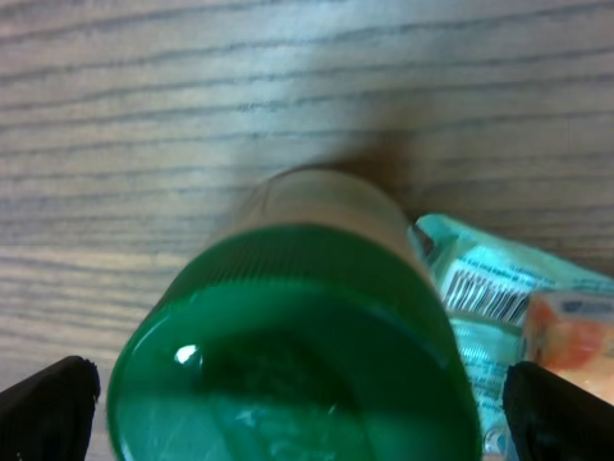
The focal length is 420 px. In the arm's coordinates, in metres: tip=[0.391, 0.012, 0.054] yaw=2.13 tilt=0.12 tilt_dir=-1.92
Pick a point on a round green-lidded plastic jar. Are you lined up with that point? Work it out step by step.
Round green-lidded plastic jar: at (291, 363)
Going straight down, the gripper lands at: (320, 270)
Offset right in the picture ≈ 0.000 m
Offset up in the picture ≈ 0.022 m, after correcting for the viewing angle (in raw pixels, the point is below the landing spot)
Picture right, in the arm's axes = (cos(yaw), sin(yaw)) = (cos(2.13), sin(2.13)) = (-0.531, 0.848)
Picture up, in the arm's axes = (-sin(yaw), cos(yaw)) = (-0.848, -0.531)
Move = offset right × picture right + offset up × picture up = 0.000 × (-0.531, 0.848) + 0.022 × (-0.848, -0.531) = (-0.019, -0.012) m
Target = tip + move = (0.391, 0.012) + (-0.019, -0.012) = (0.372, 0.000) m
Distance to move = √((-0.019)² + (-0.012)²) = 0.022 m
Lined up (within 0.02 m)? 0.022 ≥ 0.02, so no
